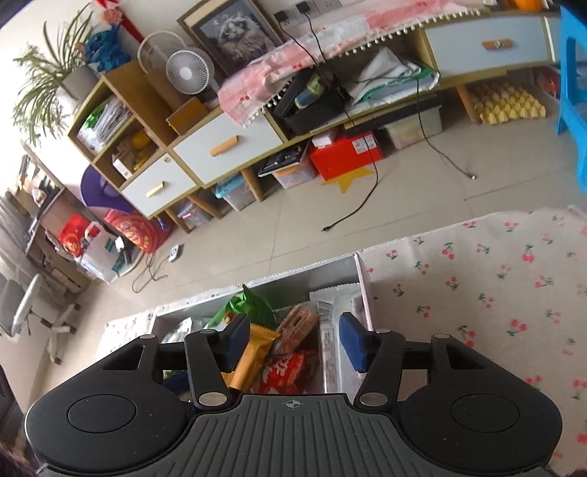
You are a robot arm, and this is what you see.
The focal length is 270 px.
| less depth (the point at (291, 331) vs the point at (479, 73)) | the point at (291, 331) |
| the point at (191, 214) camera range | 117.7 centimetres |
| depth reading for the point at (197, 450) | 3.9 centimetres |
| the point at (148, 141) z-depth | 100.6 centimetres |
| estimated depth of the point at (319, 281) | 23.8 centimetres |
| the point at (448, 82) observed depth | 59.7 centimetres |
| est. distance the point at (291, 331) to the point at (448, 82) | 82.2 centimetres |
